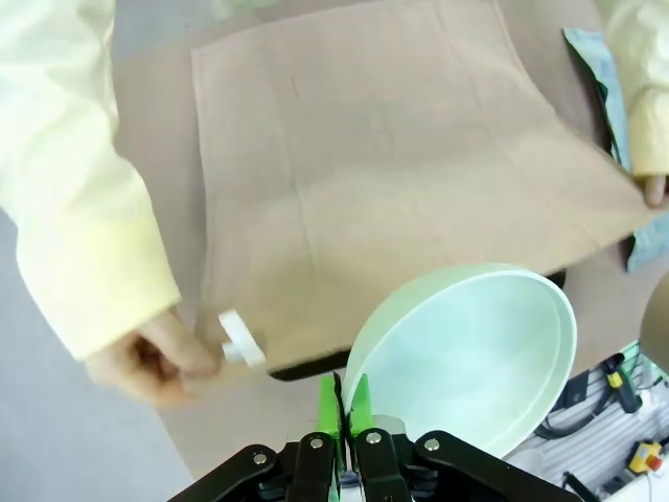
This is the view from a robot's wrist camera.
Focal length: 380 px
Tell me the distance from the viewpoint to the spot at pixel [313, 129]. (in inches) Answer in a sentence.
The camera is separated from the spot at pixel [313, 129] by 15.6 inches.
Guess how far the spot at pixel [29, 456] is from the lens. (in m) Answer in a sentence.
The spot at pixel [29, 456] is at a depth of 1.224 meters.
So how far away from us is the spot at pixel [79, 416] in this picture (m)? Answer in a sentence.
In this image, the depth of the spot at pixel [79, 416] is roughly 1.238 meters.
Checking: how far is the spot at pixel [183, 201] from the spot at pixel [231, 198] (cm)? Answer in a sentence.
The Euclidean distance from the spot at pixel [183, 201] to the spot at pixel [231, 198] measures 5.5 centimeters.
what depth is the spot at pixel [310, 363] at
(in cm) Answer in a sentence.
Measured from the camera, the spot at pixel [310, 363] is 42.6 centimeters away.
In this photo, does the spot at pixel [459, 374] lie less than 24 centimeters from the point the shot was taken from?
Yes.
